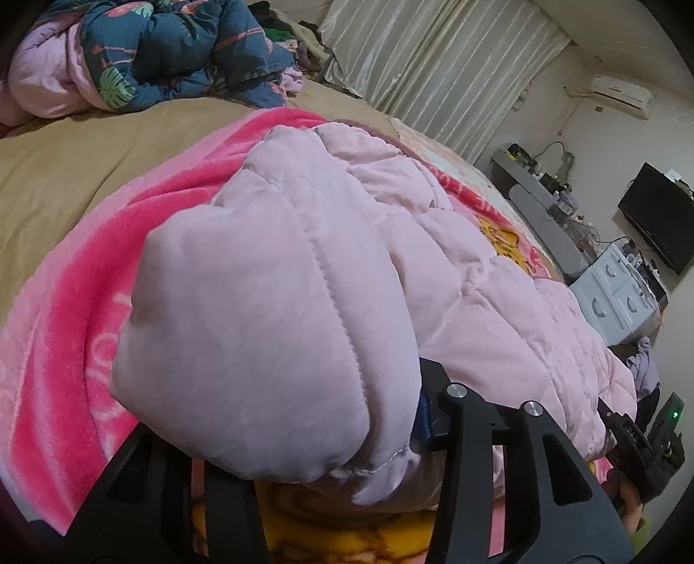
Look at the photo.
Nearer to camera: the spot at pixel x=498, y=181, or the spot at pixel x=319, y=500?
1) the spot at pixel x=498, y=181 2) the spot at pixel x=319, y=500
2
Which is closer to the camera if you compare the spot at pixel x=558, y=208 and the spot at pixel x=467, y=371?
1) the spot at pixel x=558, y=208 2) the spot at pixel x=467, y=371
2
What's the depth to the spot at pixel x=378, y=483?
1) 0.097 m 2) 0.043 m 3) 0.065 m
3
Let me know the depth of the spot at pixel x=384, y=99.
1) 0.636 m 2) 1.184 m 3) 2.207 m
3
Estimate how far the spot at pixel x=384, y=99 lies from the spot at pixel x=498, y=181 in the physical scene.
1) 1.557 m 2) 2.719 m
1
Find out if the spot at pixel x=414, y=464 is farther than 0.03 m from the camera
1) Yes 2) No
1
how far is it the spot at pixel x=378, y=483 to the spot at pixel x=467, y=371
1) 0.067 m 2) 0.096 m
1
